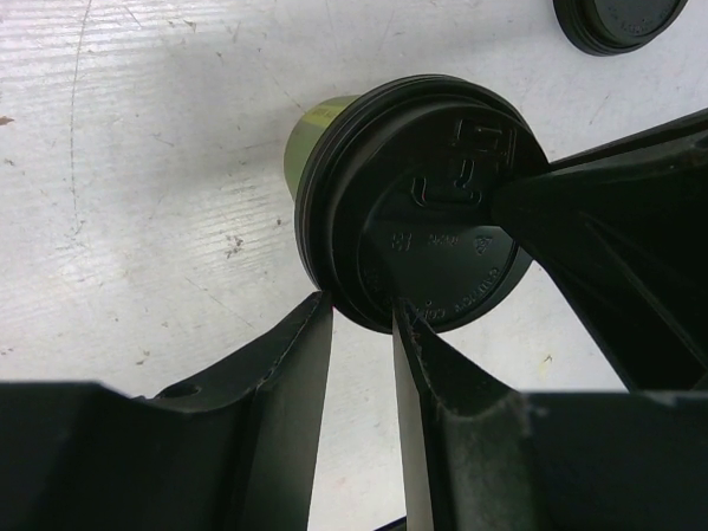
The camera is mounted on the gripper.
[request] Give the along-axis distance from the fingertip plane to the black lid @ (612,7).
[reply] 0.188 meters
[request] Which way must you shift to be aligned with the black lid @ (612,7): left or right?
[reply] right
